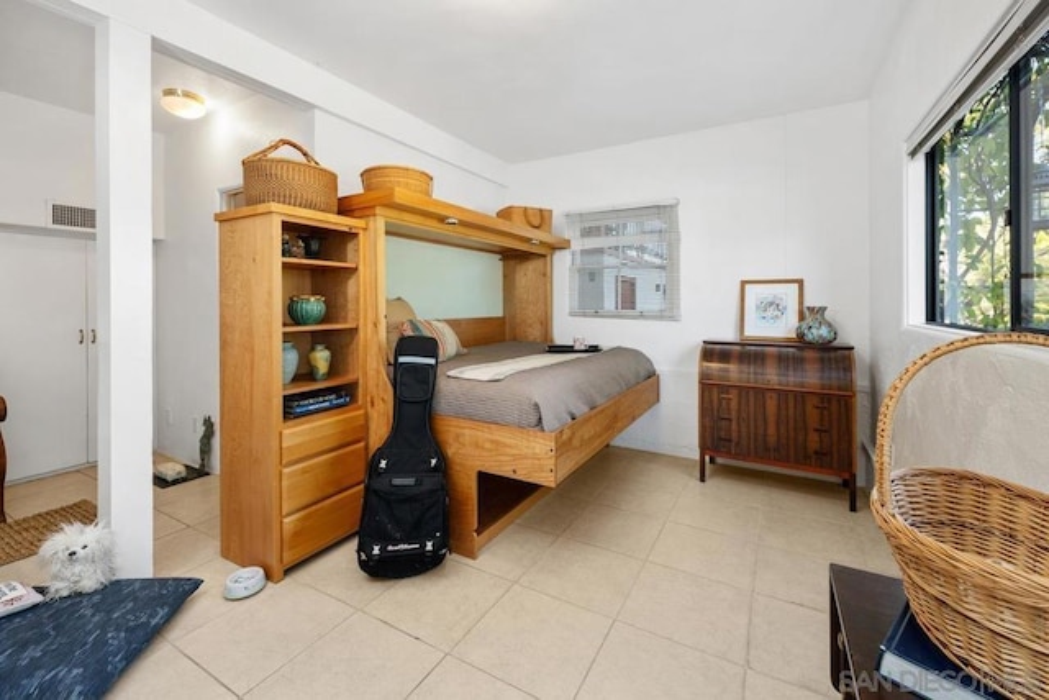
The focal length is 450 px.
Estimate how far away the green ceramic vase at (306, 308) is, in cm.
222.7
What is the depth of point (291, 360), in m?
2.164
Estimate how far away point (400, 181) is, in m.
2.396
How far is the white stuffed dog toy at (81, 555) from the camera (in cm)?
170.4
